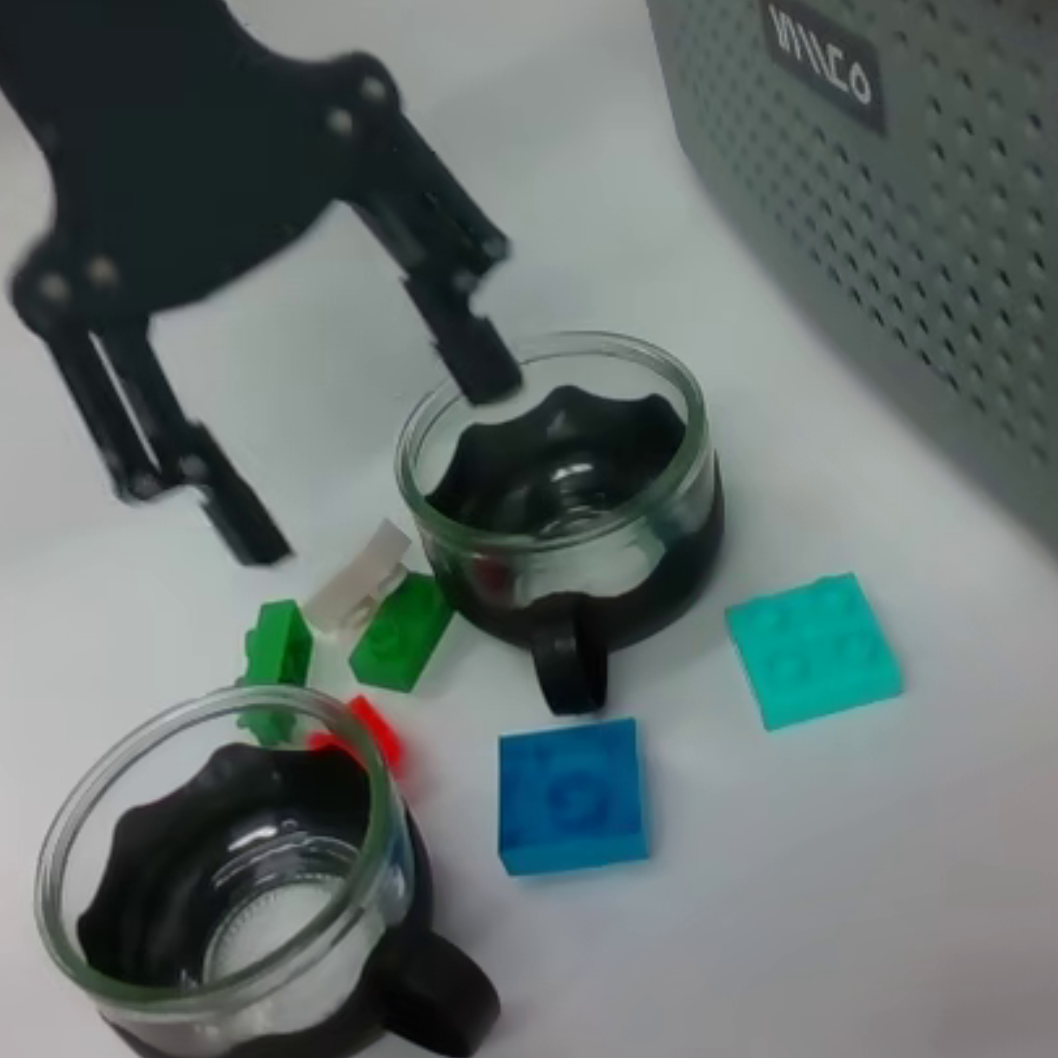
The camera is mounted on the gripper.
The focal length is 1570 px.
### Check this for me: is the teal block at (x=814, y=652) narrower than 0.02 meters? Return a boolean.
false

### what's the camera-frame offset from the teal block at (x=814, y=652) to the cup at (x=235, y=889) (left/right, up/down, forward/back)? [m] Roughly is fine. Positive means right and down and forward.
-0.13, 0.05, 0.00

